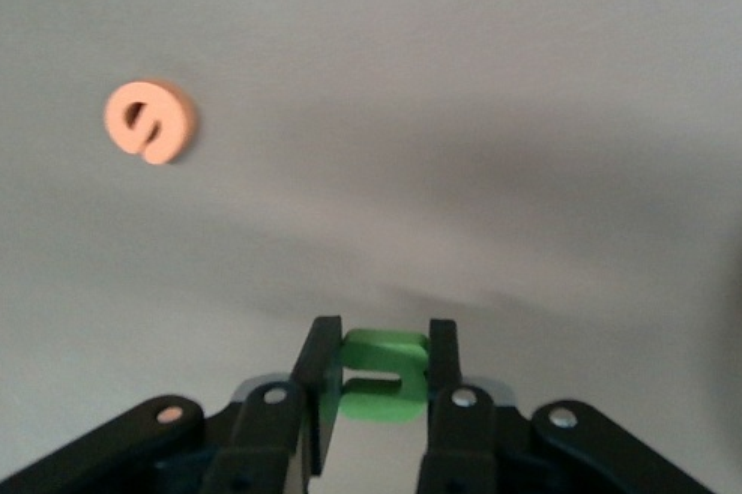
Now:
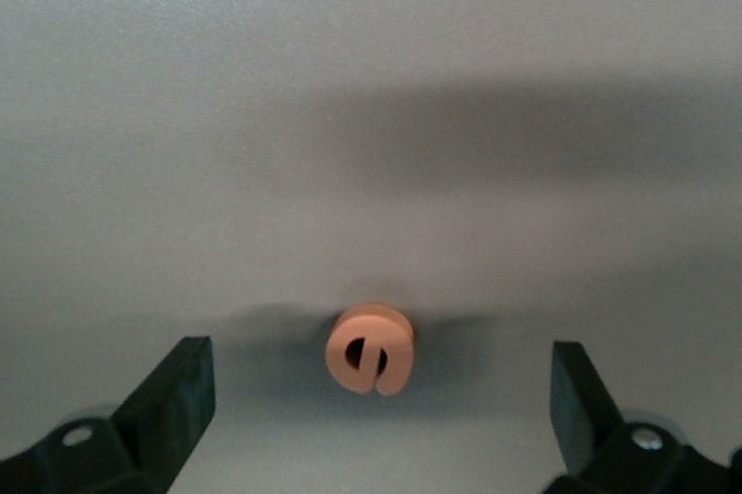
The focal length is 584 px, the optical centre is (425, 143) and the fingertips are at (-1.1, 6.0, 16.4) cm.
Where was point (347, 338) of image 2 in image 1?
[133, 97]
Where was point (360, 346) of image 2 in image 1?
[139, 109]
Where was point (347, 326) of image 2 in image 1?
[138, 87]
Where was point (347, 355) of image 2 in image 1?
[126, 111]
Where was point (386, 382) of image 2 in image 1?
[152, 151]
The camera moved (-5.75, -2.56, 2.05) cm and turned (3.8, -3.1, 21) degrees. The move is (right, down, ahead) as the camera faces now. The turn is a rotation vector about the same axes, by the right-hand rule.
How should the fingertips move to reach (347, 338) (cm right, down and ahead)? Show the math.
Match in image 1: (133, 97)
Lens distortion: small
Corrected for the turn = (133, 97) rotated by (-3.8, 3.1, -21) degrees = (180, 235)
Parallax in x = 180 - 347 = -167 px
Pixels from centre = 180 - 425 = -245 px
Depth = (focal length · move right - pixels from centre · move ahead) / parallax = (584 · (-5.75) - (-245) · 2.05) / (-167) = (-3358 - (-502.25)) / (-167) = -2855.75 / (-167) = 17.1 cm
Right of the camera = (x - centre x) · depth / focal length = (347 - 425) · 17.1 / 584 = -2.3 cm
Down from the camera = (y - centre y) · depth / focal length = (338 - 143) · 17.1 / 584 = 5.7 cm
From the fingertips = (right, down, depth) - fingertips = (-2.3, 5.7, 17.1) - (-1.1, 6.0, 16.4) = (-1.2, -0.3, 0.7) cm
Between the fingers? maybe
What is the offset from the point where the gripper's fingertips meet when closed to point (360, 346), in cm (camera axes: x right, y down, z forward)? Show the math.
Match in image 1: (139, 109)
Lens distortion: small
Corrected for the turn = (139, 109) rotated by (-3.8, 3.1, -21) degrees = (189, 244)
Parallax in x = 189 - 360 = -171 px
Pixels from centre = 189 - 425 = -236 px
Depth = (focal length · move right - pixels from centre · move ahead) / parallax = (584 · (-5.75) - (-236) · 2.05) / (-171) = (-3358 - (-483.8)) / (-171) = -2874.2 / (-171) = 16.8 cm
Right of the camera = (x - centre x) · depth / focal length = (360 - 425) · 16.8 / 584 = -1.9 cm
Down from the camera = (y - centre y) · depth / focal length = (346 - 143) · 16.8 / 584 = 5.8 cm
From the fingertips = (right, down, depth) - fingertips = (-1.9, 5.8, 16.8) - (-1.1, 6.0, 16.4) = (-0.8, -0.2, 0.4) cm
Between the fingers? yes
